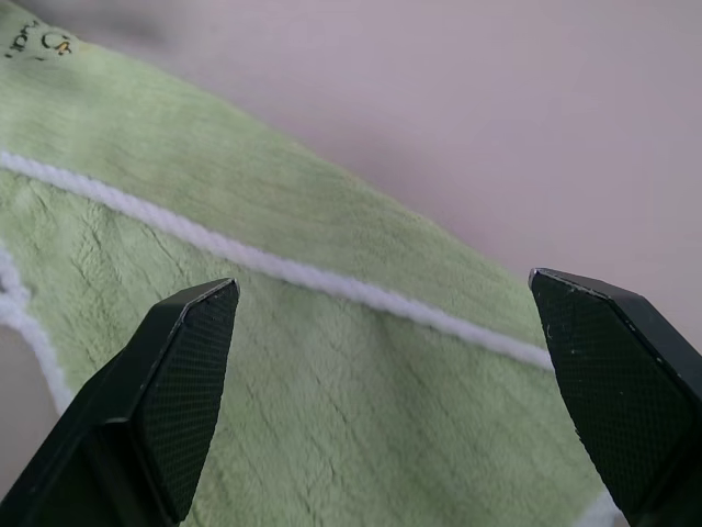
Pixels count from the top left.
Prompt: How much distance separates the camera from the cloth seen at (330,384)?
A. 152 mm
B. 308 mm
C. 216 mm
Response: A.

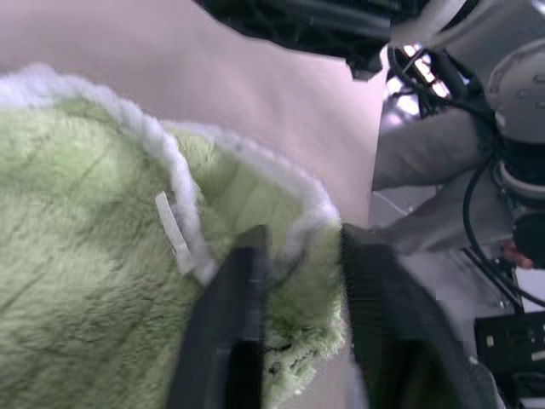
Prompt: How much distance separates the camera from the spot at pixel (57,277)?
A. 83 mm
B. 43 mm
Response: A.

